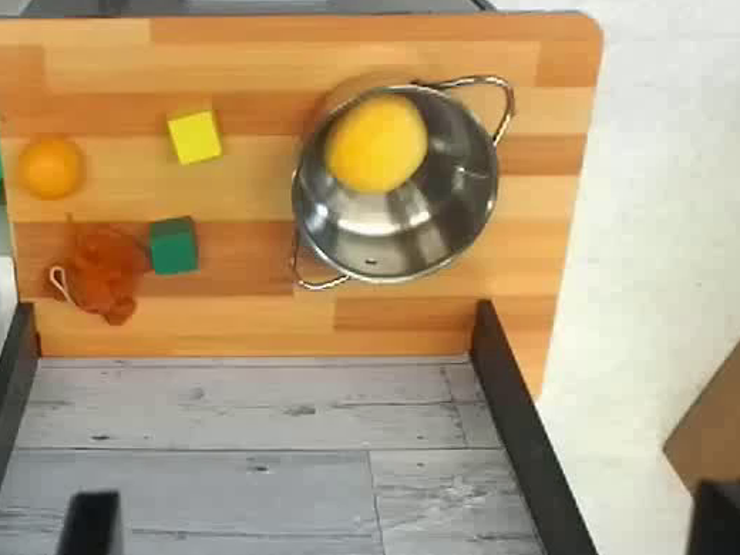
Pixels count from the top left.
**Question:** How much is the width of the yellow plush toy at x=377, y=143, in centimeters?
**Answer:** 6.5 cm or so.

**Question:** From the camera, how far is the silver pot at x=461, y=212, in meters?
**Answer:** Roughly 0.702 m from the viewpoint.

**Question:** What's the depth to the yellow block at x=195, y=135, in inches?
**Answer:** Roughly 26.5 in.

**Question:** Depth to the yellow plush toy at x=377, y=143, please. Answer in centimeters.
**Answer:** 66.5 cm from the camera.

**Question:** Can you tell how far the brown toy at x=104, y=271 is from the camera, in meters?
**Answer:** Looks like 0.719 m.

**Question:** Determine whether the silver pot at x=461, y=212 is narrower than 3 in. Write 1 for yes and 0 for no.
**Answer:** 0

